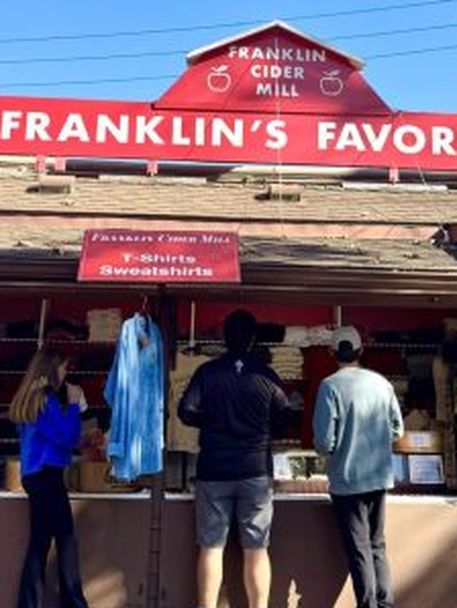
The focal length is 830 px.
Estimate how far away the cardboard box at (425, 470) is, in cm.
693.0
